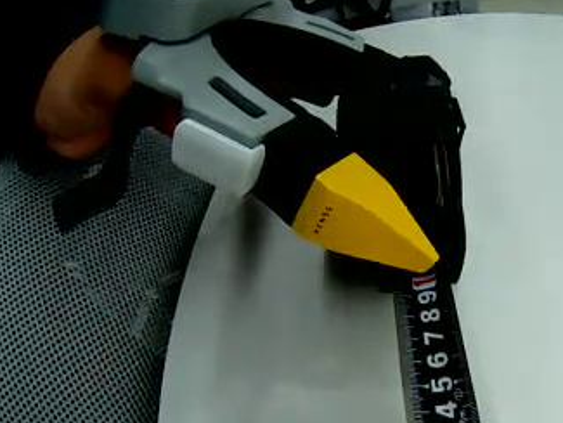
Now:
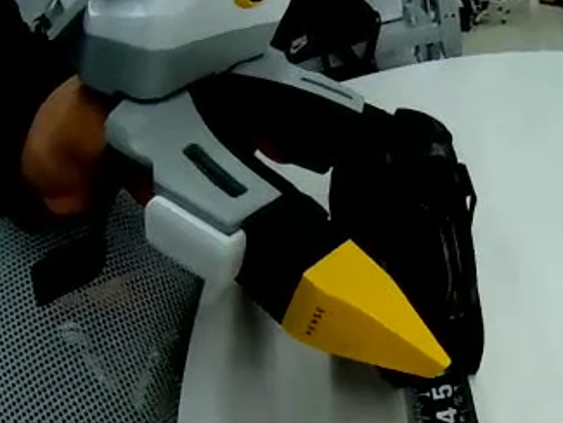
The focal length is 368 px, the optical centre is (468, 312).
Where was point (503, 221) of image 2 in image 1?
[497, 163]
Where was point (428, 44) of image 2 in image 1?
[446, 2]
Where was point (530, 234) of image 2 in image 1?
[522, 177]
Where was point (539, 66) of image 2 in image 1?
[551, 30]
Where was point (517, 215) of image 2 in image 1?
[511, 160]
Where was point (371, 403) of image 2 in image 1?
[358, 318]
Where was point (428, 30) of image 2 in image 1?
out of view
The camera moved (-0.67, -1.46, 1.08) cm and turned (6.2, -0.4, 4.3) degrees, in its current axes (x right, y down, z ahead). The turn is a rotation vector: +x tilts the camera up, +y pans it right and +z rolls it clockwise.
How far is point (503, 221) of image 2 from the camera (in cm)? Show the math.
Same point in image 1: (497, 163)
Lens distortion: too large to triangulate
Depth by eye ≈ 19.7 cm
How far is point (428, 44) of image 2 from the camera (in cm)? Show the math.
Same point in image 1: (446, 2)
Lens distortion: too large to triangulate
Depth by eye ≈ 84.1 cm
